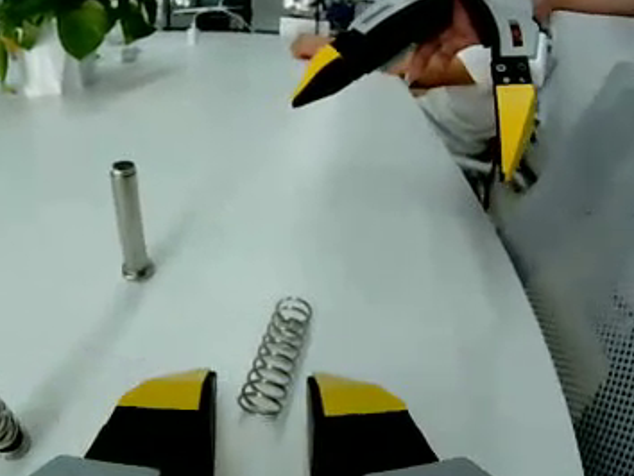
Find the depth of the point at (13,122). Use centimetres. Somewhere near 33.8 centimetres.
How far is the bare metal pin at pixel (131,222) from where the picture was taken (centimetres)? The bare metal pin at pixel (131,222) sits about 15.3 centimetres away.
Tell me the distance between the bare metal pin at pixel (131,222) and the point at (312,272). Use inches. Somewhere around 3.6 inches.
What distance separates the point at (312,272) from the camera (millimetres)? Around 193 millimetres.
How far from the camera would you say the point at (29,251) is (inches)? Close to 6.6 inches.
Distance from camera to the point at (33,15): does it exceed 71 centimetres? no
